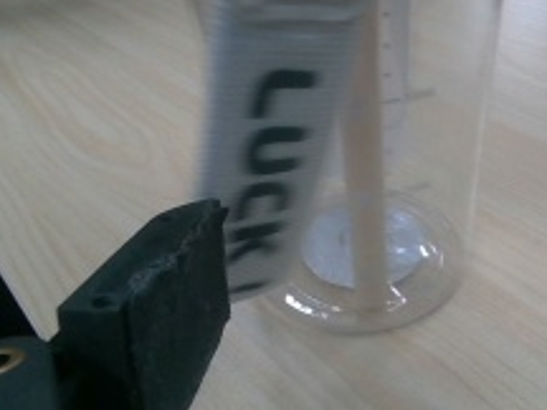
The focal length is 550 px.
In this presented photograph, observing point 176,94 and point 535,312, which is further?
point 176,94

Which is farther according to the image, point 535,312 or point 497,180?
point 497,180

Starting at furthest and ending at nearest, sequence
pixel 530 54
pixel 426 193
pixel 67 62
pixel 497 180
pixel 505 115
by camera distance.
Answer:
1. pixel 67 62
2. pixel 530 54
3. pixel 505 115
4. pixel 497 180
5. pixel 426 193

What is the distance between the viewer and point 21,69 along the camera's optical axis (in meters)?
0.331

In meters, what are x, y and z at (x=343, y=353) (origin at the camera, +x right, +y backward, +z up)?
(0.020, -0.155, -0.042)

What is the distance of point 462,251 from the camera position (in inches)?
6.29

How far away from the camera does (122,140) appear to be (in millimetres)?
259

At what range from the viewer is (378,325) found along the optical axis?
0.158 meters

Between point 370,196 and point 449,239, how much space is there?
0.109 feet

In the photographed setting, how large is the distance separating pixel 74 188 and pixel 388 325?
0.461 feet

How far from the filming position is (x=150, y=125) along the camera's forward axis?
26.7cm

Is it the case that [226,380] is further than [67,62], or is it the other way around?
[67,62]

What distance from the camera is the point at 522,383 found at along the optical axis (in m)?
0.138

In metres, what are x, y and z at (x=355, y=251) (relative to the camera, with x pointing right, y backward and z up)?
(0.023, -0.149, -0.013)

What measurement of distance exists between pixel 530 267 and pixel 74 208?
0.548ft

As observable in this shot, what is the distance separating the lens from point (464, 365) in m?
0.145

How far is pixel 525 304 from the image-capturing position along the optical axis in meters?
0.156

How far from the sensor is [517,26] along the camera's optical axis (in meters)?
0.314

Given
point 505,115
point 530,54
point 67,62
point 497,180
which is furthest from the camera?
point 67,62

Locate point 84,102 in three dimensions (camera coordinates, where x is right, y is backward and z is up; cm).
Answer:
(-9.1, -29.0, 5.1)

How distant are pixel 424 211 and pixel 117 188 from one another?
0.133 meters

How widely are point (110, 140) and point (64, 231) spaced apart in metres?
0.061
